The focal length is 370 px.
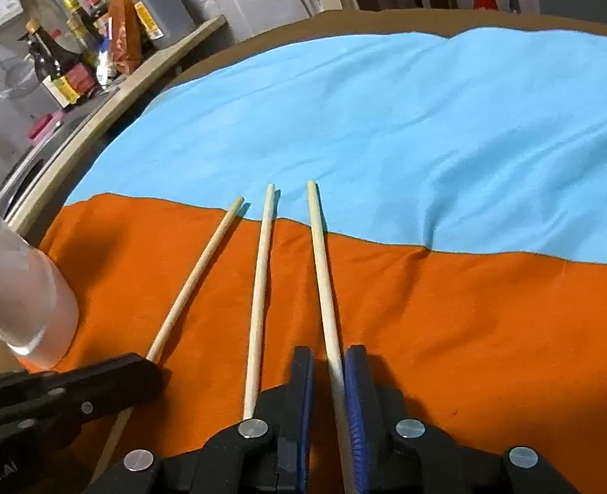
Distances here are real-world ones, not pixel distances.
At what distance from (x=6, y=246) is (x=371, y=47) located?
27.1 cm

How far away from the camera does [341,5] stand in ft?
1.816

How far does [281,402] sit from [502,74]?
0.598 feet

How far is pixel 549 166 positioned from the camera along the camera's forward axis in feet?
0.416

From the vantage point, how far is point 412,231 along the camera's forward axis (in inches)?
5.74

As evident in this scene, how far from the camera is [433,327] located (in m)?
0.122

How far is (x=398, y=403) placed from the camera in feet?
0.294

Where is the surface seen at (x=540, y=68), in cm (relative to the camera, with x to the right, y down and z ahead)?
(12.0, -9.4, 14.6)

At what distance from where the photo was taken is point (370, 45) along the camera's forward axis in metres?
0.212

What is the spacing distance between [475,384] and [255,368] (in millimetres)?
80

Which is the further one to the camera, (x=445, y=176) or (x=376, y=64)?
(x=376, y=64)

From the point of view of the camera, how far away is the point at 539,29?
0.158m

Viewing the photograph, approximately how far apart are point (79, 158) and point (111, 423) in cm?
47.2

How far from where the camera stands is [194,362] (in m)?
0.149

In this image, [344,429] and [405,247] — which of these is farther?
[405,247]

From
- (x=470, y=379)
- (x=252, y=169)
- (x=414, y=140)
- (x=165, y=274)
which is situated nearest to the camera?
(x=470, y=379)

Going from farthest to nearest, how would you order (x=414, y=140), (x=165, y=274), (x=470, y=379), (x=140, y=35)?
(x=140, y=35), (x=165, y=274), (x=414, y=140), (x=470, y=379)

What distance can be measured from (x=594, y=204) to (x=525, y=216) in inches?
1.27

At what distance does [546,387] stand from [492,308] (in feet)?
0.113

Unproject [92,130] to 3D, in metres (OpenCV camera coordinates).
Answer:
(-0.333, -0.186, 0.493)

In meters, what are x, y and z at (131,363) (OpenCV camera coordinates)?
(-0.075, 0.049, 0.141)

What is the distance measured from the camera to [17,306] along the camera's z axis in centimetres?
17.5

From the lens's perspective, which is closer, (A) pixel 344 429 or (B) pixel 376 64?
(A) pixel 344 429
